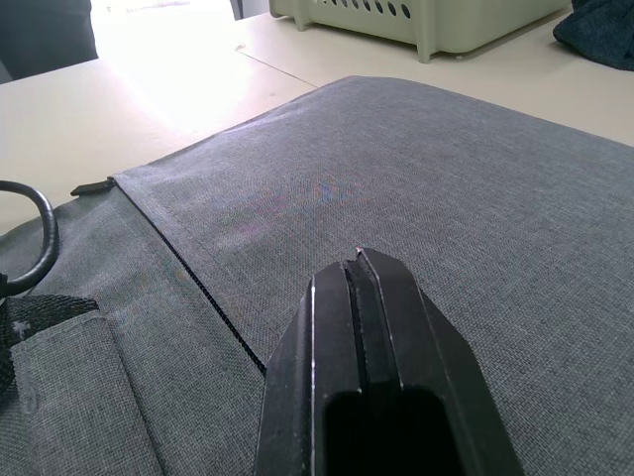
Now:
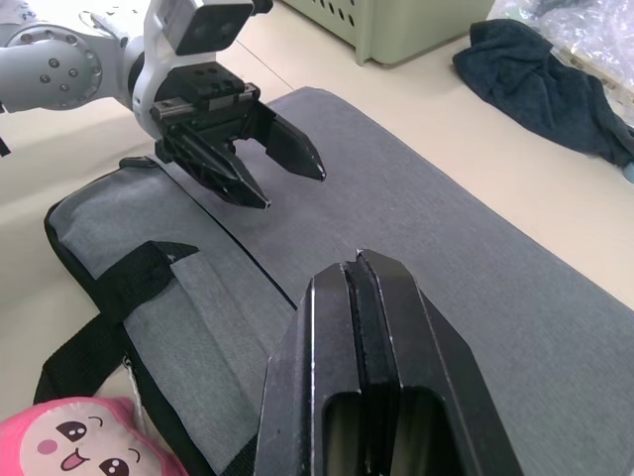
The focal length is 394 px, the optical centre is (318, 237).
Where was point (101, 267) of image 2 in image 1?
out of view
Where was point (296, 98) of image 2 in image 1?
[336, 86]
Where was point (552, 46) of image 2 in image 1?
out of view
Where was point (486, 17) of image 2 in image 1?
out of view
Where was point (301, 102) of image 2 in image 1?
[343, 89]
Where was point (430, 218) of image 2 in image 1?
[618, 208]
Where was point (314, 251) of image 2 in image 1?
hidden
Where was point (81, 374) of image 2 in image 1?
out of view
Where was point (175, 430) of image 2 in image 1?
out of view
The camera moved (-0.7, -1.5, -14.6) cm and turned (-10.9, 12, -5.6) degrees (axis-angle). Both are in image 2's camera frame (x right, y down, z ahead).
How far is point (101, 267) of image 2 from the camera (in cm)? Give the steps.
Same point in image 1: out of view, so can't triangulate
Depth by eye ≈ 25.0 cm
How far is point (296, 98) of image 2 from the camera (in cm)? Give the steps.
Same point in image 1: (336, 86)
Lens distortion: small
With the camera's turn undone = (336, 86) rotated by (10.9, -12, 5.6) degrees = (271, -11)
Parallax in y = -11 − 98 = -109 px
Pixels from centre = -11 − 237 = -248 px
Depth = (focal length × move down − pixels from centre × move ahead) ÷ parallax = (394 × (-1.5) − (-248) × (-14.6)) ÷ (-109) = (-591 − 3620.8) ÷ (-109) = -4211.8 ÷ (-109) = 38.6 cm
